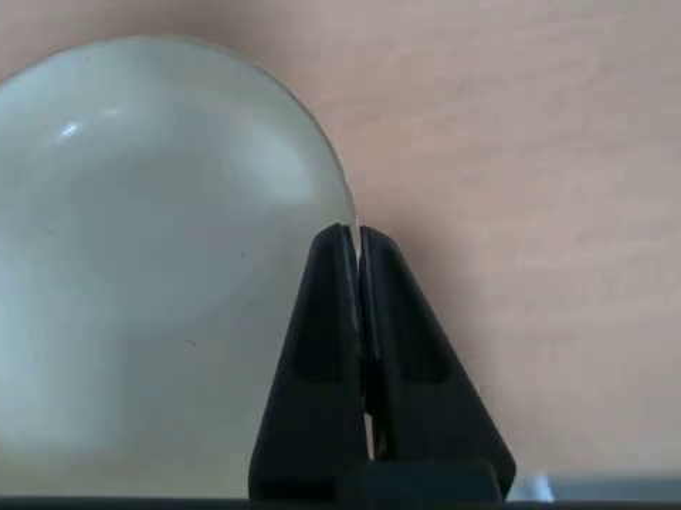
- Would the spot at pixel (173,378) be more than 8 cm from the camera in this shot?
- yes
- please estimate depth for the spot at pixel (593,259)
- 14.5 cm
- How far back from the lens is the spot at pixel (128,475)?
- 14.3 cm
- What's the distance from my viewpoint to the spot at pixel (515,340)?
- 14.1 cm
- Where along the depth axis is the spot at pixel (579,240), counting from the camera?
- 14.7 cm
